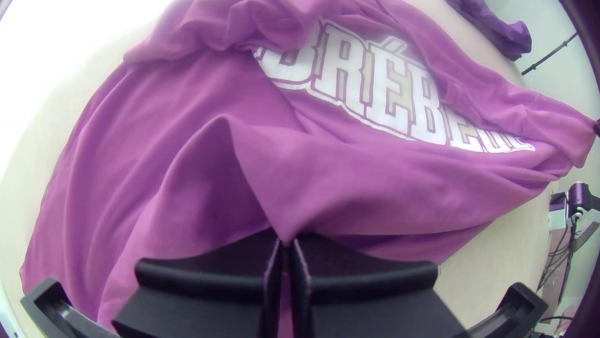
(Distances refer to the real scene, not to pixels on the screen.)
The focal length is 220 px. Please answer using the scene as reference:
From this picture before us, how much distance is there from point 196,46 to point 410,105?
171 mm

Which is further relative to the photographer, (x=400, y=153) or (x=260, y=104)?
(x=260, y=104)

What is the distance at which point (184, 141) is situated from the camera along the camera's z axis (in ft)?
0.368

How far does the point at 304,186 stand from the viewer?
85 millimetres

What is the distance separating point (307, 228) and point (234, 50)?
0.126 meters

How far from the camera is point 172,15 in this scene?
110 millimetres

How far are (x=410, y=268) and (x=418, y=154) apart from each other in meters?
0.087

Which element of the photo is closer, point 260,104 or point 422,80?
point 260,104

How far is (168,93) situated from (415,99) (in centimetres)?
19.2

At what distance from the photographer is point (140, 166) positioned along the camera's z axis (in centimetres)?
10.5

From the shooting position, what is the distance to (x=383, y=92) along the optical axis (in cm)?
14.8

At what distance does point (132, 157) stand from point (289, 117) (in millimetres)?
100

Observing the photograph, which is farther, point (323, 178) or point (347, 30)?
point (347, 30)

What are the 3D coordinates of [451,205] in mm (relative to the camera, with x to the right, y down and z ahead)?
(100, 20, 100)

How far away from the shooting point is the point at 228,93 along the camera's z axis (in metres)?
0.124

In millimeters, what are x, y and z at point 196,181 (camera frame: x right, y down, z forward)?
(-41, 4, 95)

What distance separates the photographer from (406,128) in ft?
0.474

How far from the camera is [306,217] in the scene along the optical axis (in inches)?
3.32

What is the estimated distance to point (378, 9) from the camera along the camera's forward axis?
0.500 ft

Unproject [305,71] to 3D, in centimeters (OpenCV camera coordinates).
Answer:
(1.4, -6.7, 13.2)

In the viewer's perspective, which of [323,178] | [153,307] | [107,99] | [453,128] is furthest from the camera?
[453,128]

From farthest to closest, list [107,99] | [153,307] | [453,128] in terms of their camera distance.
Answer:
1. [453,128]
2. [107,99]
3. [153,307]

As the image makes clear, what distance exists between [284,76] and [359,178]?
8.2 cm
